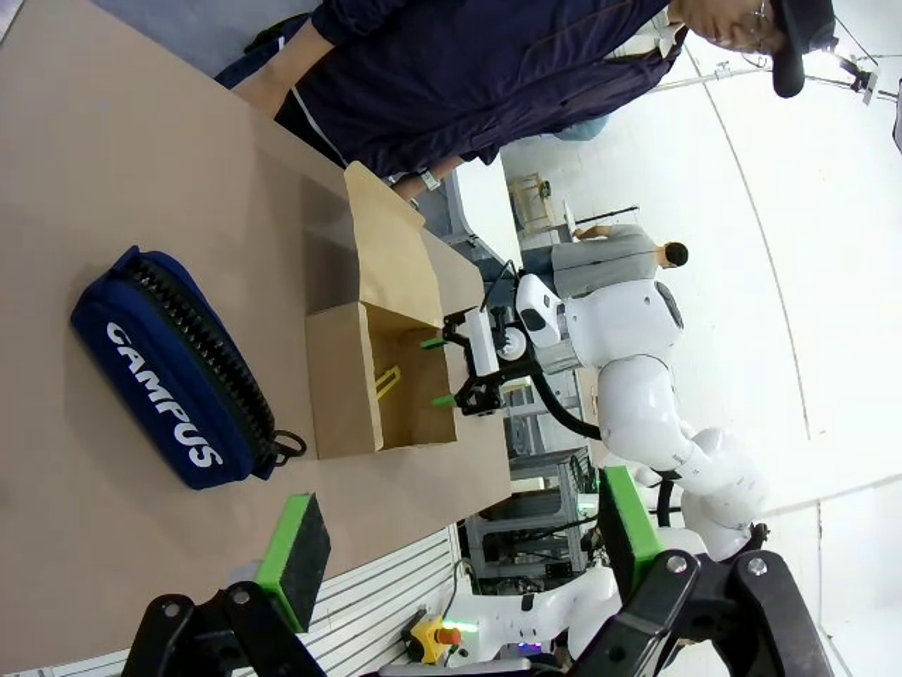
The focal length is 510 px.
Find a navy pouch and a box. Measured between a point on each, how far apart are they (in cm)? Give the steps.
Navy pouch: pixel (148, 327), depth ≈ 31.5 cm
Box: pixel (399, 302), depth ≈ 68.9 cm
Gap in the image plane ≈ 14.9 cm
Depth gap = 68.9 − 31.5 = 37.4 cm
Distance = √(gap in the image plane² + depth gap²) = √(14.9² + 37.4²) = 40.3 cm
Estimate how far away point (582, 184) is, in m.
4.480
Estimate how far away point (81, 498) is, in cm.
30.9
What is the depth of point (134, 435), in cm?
37.1
